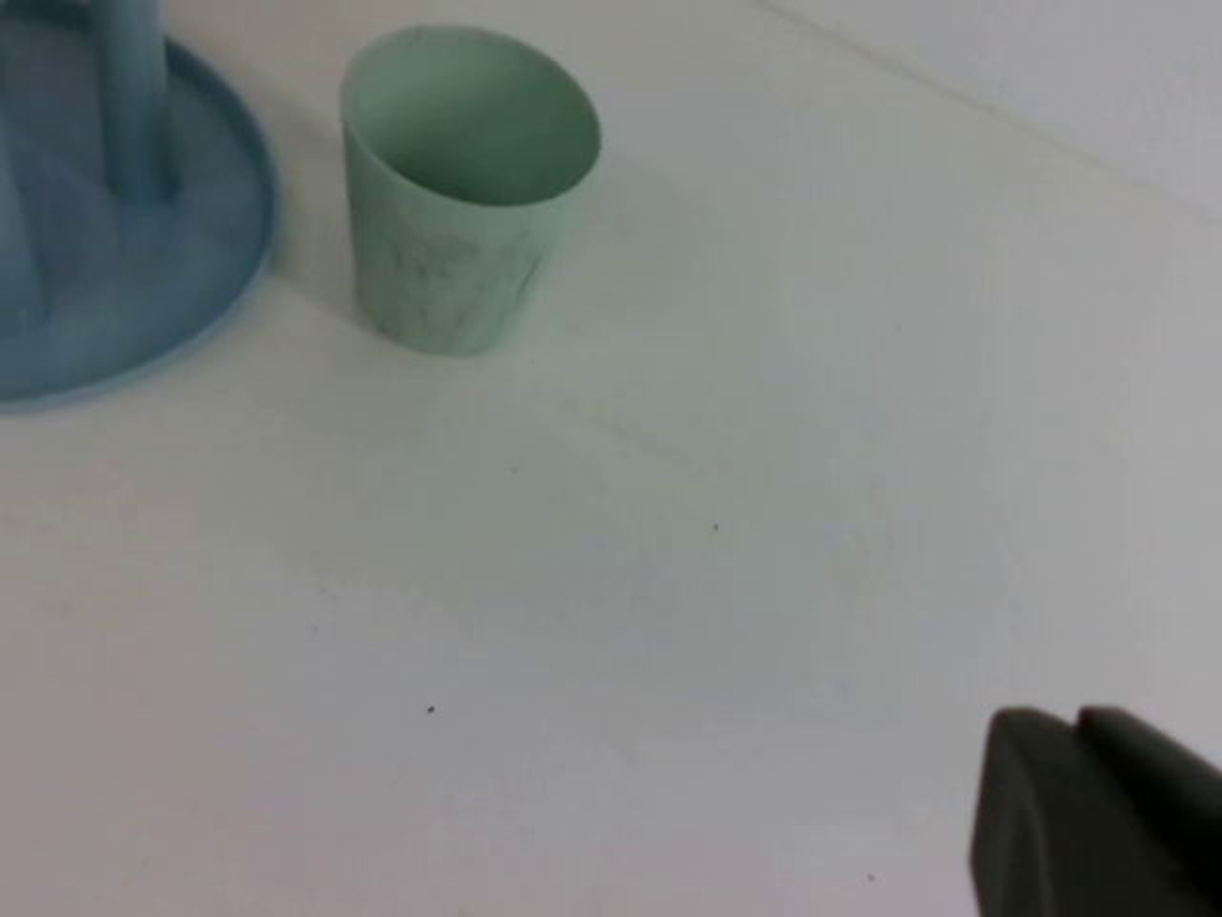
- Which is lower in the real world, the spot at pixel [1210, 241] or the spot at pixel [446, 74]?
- The spot at pixel [1210, 241].
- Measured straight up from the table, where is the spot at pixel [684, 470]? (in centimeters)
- 0.0 cm.
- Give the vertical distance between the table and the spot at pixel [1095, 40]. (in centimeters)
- 5.3 cm.
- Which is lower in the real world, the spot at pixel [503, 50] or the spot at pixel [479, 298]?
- The spot at pixel [479, 298].
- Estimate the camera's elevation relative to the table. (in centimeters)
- 31.7 cm.
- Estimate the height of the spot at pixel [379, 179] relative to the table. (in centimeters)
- 8.0 cm.
